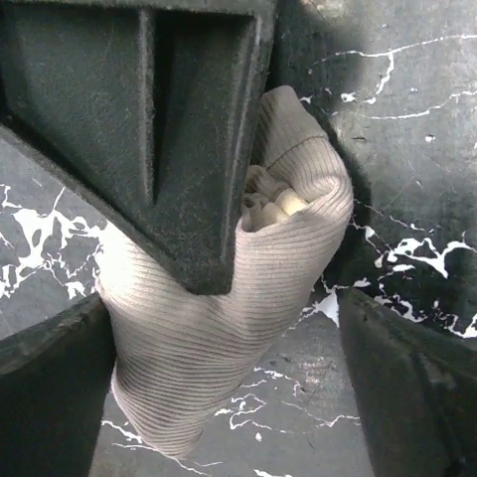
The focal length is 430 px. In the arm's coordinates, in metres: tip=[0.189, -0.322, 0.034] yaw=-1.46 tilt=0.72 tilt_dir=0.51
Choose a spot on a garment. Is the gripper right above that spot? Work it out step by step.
Garment: at (193, 340)
Going straight down, the gripper lands at: (229, 293)
Offset right in the image ≈ 0.000 m
Offset up in the image ≈ -0.003 m
Image right, in the arm's axes = (cos(yaw), sin(yaw)) = (cos(-1.46), sin(-1.46)) = (0.111, -0.994)
Image up, in the arm's axes = (-sin(yaw), cos(yaw)) = (0.994, 0.111)
Move = offset right × image right + offset up × image up = 0.000 × (0.111, -0.994) + (-0.003) × (0.994, 0.111) = (-0.003, 0.000) m
New position = tip + move = (0.189, -0.322) + (-0.003, 0.000) = (0.186, -0.322) m
Distance to move = √((-0.003)² + 0.000²) = 0.003 m
Lined up (within 0.02 m)? 0.003 < 0.02, so yes
